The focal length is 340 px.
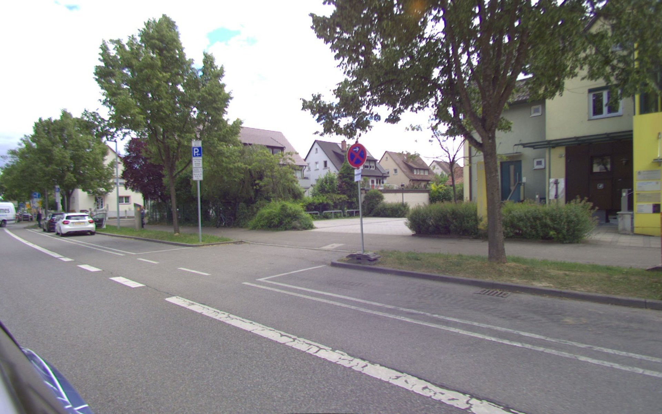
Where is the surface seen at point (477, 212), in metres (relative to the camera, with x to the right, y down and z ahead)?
(5.10, 0.22, 11.56)

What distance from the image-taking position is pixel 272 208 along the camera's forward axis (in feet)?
61.2

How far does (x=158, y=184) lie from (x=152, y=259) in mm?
18216

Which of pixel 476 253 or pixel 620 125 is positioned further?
pixel 620 125

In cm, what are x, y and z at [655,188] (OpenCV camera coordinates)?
(1044, -53, 1089)

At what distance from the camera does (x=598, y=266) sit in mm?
6770

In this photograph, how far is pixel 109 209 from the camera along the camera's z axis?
176 feet

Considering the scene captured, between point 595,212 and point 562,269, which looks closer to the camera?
point 562,269

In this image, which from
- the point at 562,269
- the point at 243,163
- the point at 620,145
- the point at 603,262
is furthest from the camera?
the point at 243,163

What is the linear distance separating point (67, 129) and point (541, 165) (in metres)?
41.0

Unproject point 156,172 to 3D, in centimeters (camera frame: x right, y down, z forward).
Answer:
(-1324, -251, 2681)

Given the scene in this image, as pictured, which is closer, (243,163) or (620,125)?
(620,125)

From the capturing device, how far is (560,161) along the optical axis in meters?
16.1

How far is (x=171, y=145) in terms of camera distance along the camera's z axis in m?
15.2

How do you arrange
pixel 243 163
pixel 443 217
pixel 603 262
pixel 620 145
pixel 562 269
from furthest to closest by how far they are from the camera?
pixel 243 163 > pixel 620 145 > pixel 443 217 > pixel 603 262 > pixel 562 269

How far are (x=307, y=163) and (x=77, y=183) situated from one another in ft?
102

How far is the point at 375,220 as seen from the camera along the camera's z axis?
24.3 metres

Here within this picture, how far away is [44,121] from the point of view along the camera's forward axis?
112 feet

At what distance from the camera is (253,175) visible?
66.8ft

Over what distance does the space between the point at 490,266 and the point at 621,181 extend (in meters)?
12.1

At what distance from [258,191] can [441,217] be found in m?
14.0

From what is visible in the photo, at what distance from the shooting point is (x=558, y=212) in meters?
9.80

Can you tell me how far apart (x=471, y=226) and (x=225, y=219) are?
47.2ft
